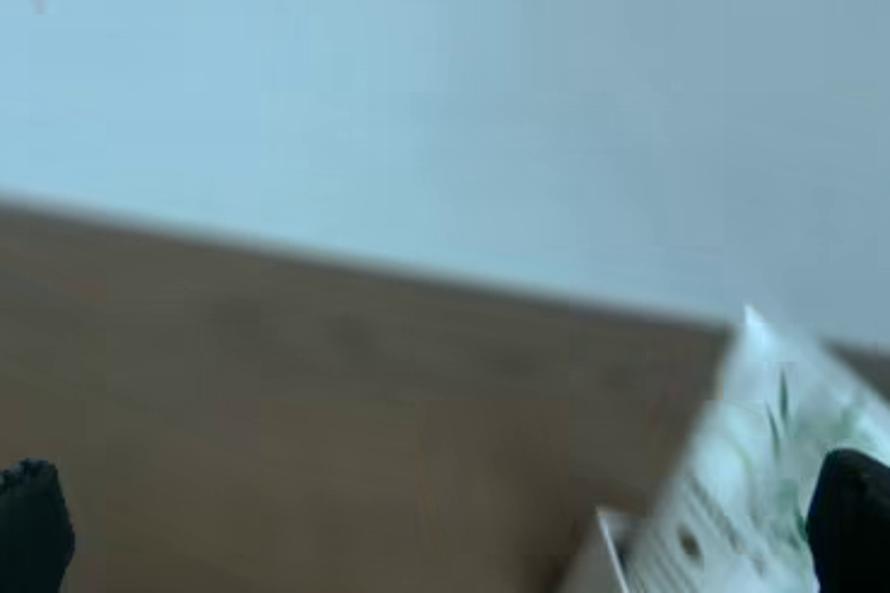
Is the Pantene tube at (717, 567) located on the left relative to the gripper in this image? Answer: no
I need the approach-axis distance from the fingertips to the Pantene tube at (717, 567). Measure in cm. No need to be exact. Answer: approximately 12 cm
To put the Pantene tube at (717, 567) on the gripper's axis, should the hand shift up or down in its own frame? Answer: down
